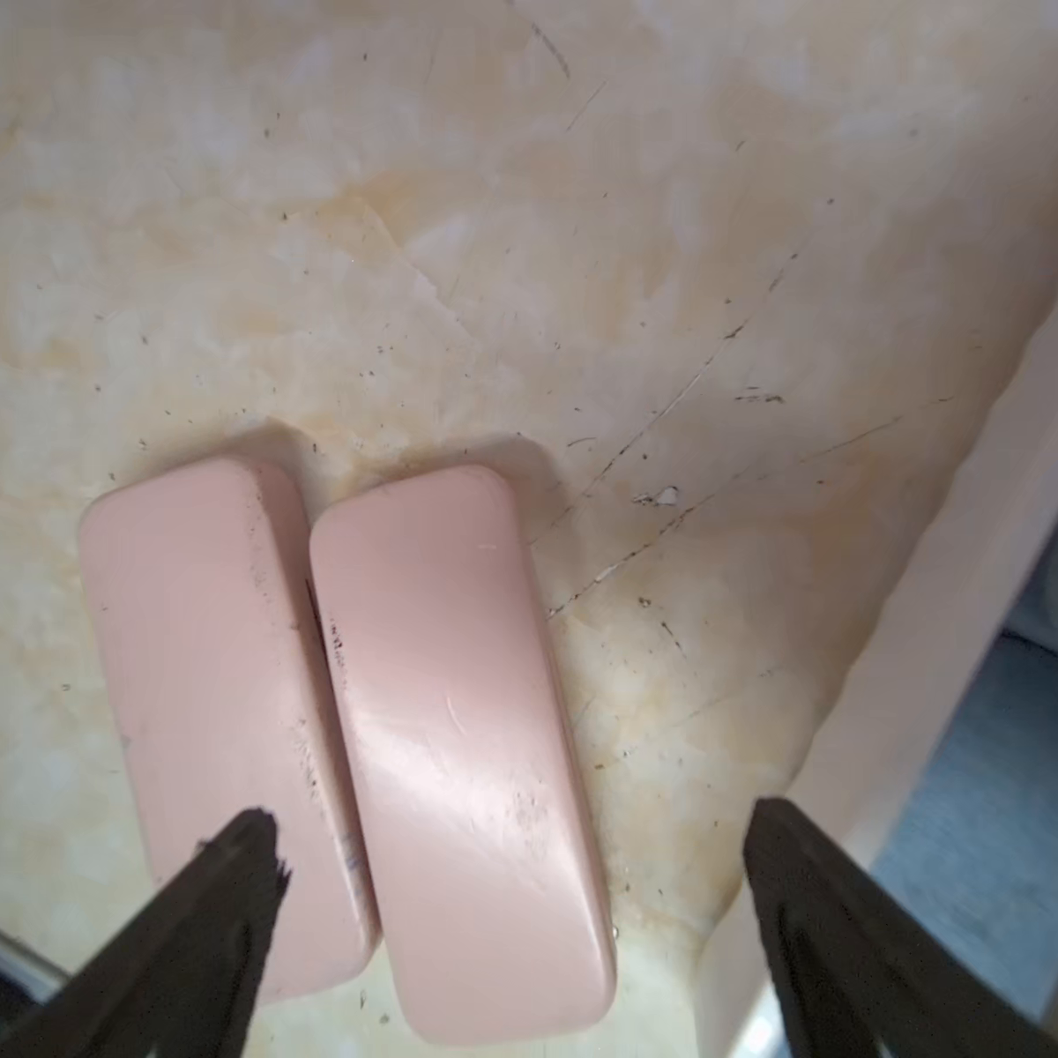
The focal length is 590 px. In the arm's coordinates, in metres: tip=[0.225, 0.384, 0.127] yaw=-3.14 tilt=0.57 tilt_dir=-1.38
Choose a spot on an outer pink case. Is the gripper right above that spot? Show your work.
Outer pink case: pixel (205, 695)
Where the gripper would land: (539, 729)
Error right in the picture ≈ -0.108 m
Error up in the picture ≈ 0.006 m
Picture right, in the arm's axes = (cos(yaw), sin(yaw)) = (cos(-3.14), sin(-3.14)) = (-1.000, -0.002)
Picture up, in the arm's axes = (-sin(yaw), cos(yaw)) = (0.002, -1.000)
Move = error right × picture right + error up × picture up = -0.108 × (-1.000, -0.002) + 0.006 × (0.002, -1.000) = (0.108, -0.006) m
New position = tip + move = (0.225, 0.384) + (0.108, -0.006) = (0.333, 0.378) m
Distance to move = √(0.108² + (-0.006)²) = 0.108 m
Lined up (within 0.02 m)? 0.108 ≥ 0.02, so no
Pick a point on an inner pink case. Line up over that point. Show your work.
Inner pink case: pixel (462, 749)
Where the gripper would land: (539, 729)
Error right in the picture ≈ -0.024 m
Error up in the picture ≈ -0.007 m
Picture right, in the arm's axes = (cos(yaw), sin(yaw)) = (cos(-3.14), sin(-3.14)) = (-1.000, -0.002)
Picture up, in the arm's axes = (-sin(yaw), cos(yaw)) = (0.002, -1.000)
Move = error right × picture right + error up × picture up = -0.024 × (-1.000, -0.002) + (-0.007) × (0.002, -1.000) = (0.024, 0.007) m
New position = tip + move = (0.225, 0.384) + (0.024, 0.007) = (0.249, 0.391) m
Distance to move = √(0.024² + 0.007²) = 0.025 m
Lined up before moving (within 0.02 m)? 0.025 ≥ 0.02, so no
